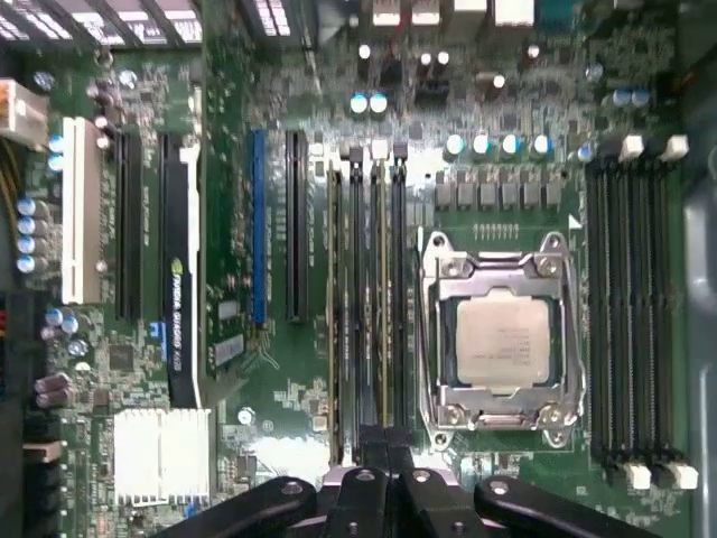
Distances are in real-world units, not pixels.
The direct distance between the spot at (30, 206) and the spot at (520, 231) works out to 9.2 inches.
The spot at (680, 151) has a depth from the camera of 7.7 inches.
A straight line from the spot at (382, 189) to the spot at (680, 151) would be 5.3 inches long.
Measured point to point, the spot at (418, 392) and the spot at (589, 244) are 4.3 inches apart.
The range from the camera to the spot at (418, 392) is 8.3 inches.
